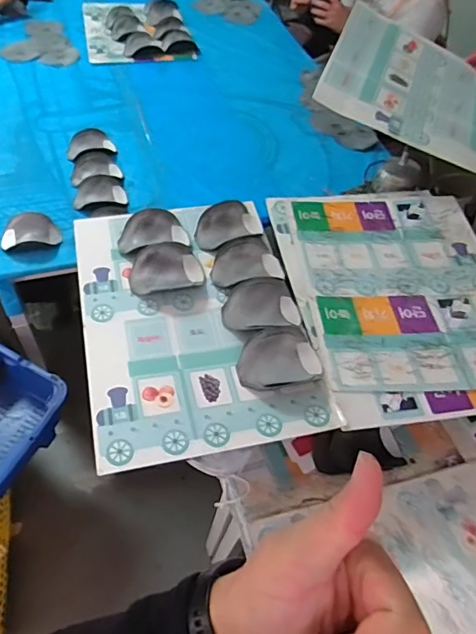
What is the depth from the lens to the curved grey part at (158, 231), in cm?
96.9
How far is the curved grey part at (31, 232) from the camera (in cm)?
119.9
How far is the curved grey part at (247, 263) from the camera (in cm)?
92.9
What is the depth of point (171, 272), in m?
0.894
